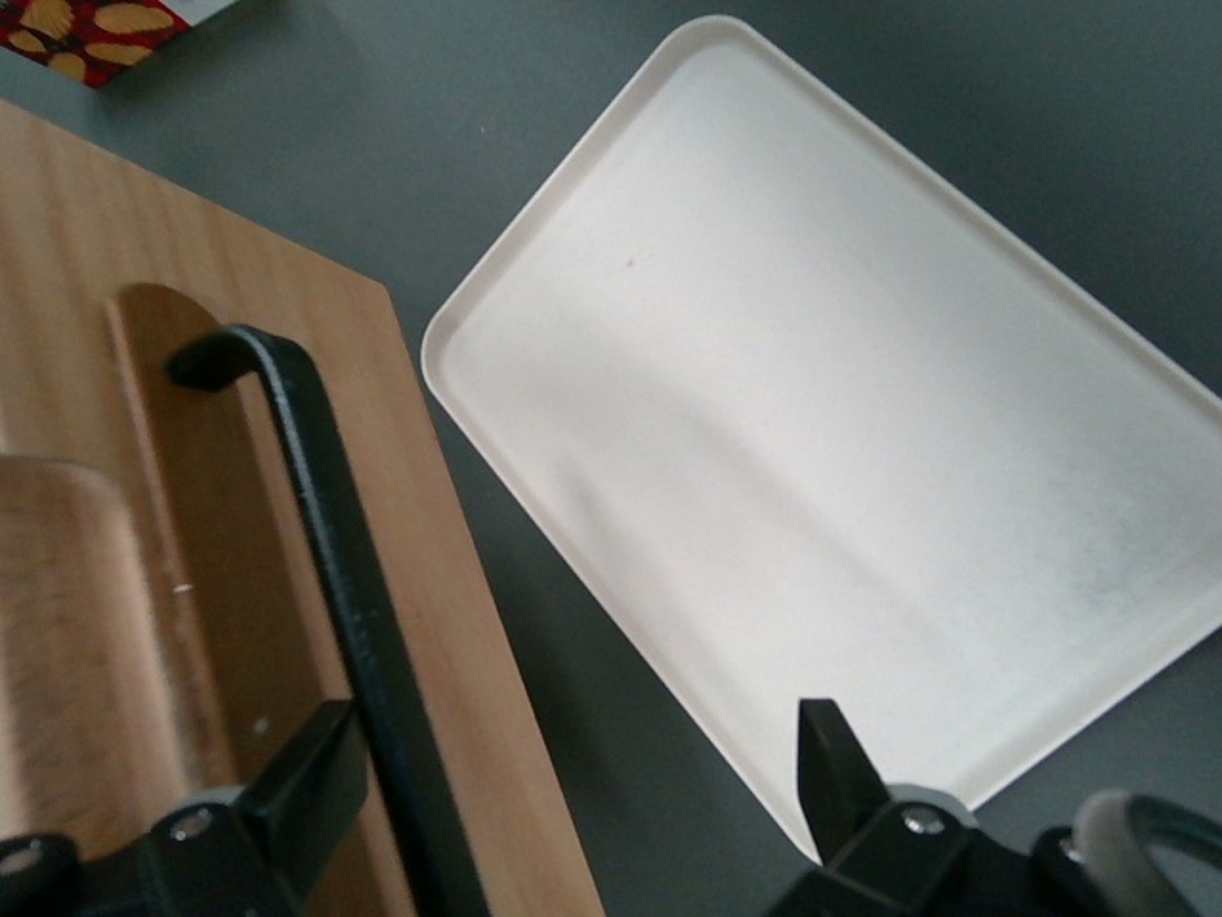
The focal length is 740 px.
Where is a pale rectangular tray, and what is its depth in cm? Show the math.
Pixel: (837, 447)
Endpoints: (598, 120), (1086, 720)
Size in the image = √((1086 - 598)² + (720 - 120)²) = 773 px
Physical size ≈ 38.0 cm
Depth = focal length · physical size / size in the image = 740 · 38.0 / 773 = 36.4 cm
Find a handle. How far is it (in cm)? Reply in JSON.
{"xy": [422, 810], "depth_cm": 13.8}
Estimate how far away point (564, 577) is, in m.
0.412
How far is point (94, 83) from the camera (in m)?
0.574
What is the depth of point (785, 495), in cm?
36.7
